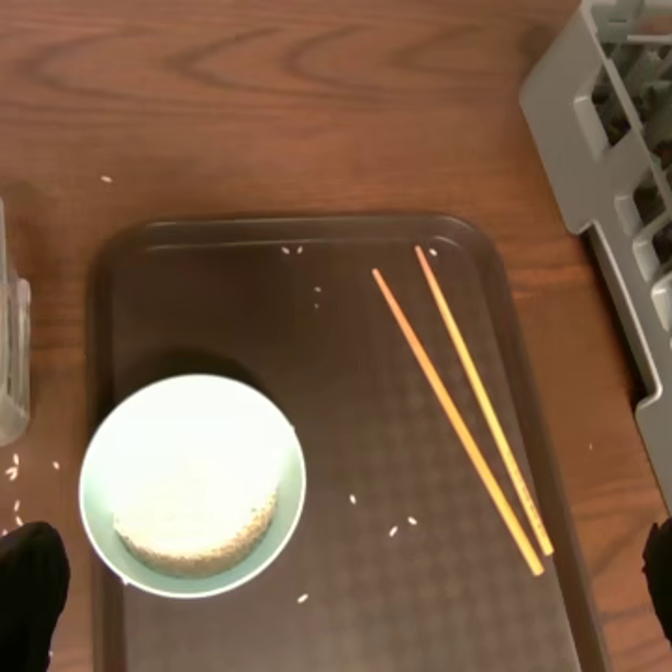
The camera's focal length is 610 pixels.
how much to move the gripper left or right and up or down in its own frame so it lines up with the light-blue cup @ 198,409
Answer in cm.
Left: 9.5 cm, then down: 12.6 cm

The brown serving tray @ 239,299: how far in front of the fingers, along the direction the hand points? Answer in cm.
32.1 cm

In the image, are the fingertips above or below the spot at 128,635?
Above

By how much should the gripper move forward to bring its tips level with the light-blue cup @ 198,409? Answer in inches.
9.2 in

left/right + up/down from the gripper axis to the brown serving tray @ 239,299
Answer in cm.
Left: 8.4 cm, then down: 9.1 cm

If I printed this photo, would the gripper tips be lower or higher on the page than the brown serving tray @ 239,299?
Lower

